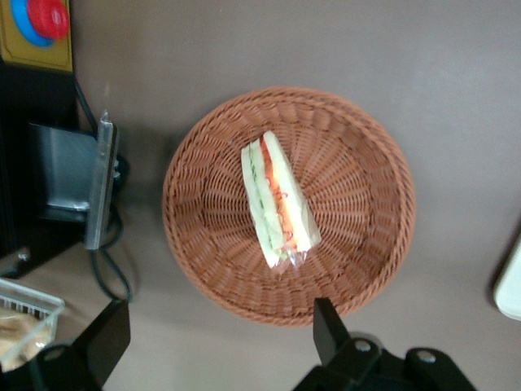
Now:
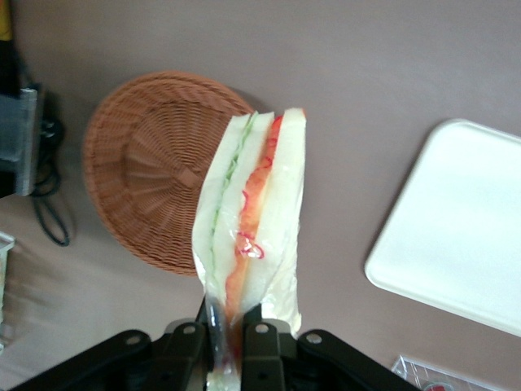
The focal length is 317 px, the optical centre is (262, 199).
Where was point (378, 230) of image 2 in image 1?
[507, 250]
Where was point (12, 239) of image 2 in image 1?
[61, 301]
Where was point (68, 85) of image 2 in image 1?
[136, 117]
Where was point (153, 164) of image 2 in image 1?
[239, 197]
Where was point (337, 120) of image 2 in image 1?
[457, 129]
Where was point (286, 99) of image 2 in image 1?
[396, 111]
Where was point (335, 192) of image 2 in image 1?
[455, 210]
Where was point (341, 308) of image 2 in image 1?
[463, 345]
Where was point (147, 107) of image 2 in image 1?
[236, 132]
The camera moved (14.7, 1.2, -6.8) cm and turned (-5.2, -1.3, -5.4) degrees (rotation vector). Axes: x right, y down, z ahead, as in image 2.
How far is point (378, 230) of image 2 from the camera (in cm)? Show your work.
Same point in image 1: (507, 250)
Lens distortion: small
With the camera's turn undone = (507, 250) rotated by (5.2, 1.3, 5.4) degrees = (511, 245)
Shift in x = 511 - 378 = 133 px
Pixels from centre = 511 - 262 = 249 px
Depth = (focal length * move right - pixels from centre * move ahead) / shift = (317 * 14.7 - 249 * (-6.8)) / 133 = (4659.9 - (-1693.2)) / 133 = 6353.1 / 133 = 47.8 cm
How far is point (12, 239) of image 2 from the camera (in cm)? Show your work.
Same point in image 1: (61, 301)
Lens distortion: small
With the camera's turn undone = (61, 301) rotated by (5.2, 1.3, 5.4) degrees = (68, 251)
Shift in x = 68 - 12 = 56 px
Pixels from centre = 68 - 262 = -194 px
Depth = (focal length * move right - pixels from centre * move ahead) / shift = (317 * 14.7 - (-194) * (-6.8)) / 56 = (4659.9 - 1319.2) / 56 = 3340.7 / 56 = 59.7 cm
